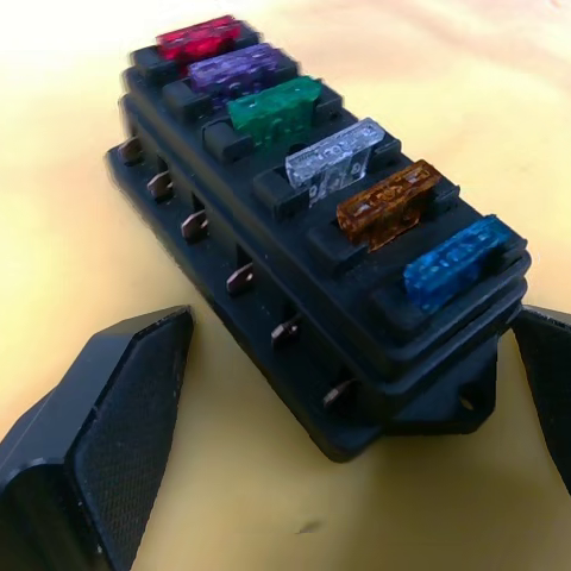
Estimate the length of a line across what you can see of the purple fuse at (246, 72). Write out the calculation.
True size ≈ 1.9 cm
Edge pixels: (194, 89), (278, 63)
Size in pixels = √((278 - 194)² + (89 - 63)²) = 88 px
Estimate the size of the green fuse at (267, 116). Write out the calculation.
True size ≈ 1.8 cm
Edge pixels: (234, 129), (314, 100)
Size in pixels = √((314 - 234)² + (129 - 100)²) = 85 px
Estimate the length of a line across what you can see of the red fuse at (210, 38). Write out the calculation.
True size ≈ 2.0 cm
Edge pixels: (159, 53), (239, 30)
Size in pixels = √((239 - 159)² + (53 - 30)²) = 83 px
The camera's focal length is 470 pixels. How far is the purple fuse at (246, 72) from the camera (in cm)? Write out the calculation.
Depth = focal length · true size / size in pixels = 470 · 1.9 / 88 = 10.1 cm
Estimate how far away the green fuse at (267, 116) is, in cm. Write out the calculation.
Depth = focal length · true size / size in pixels = 470 · 1.8 / 85 = 10.0 cm
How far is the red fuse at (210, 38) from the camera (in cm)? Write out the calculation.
Depth = focal length · true size / size in pixels = 470 · 2.0 / 83 = 11.3 cm
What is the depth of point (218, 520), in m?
0.079
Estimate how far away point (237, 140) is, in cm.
8.9
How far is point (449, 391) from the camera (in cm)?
8.5
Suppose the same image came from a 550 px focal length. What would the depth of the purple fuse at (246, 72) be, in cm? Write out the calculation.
Depth = focal length · true size / size in pixels = 550 · 1.9 / 88 = 11.9 cm
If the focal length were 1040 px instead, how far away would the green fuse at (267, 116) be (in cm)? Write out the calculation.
Depth = focal length · true size / size in pixels = 1040 · 1.8 / 85 = 22.0 cm
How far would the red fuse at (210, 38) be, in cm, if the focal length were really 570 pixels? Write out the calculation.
Depth = focal length · true size / size in pixels = 570 · 2.0 / 83 = 13.7 cm
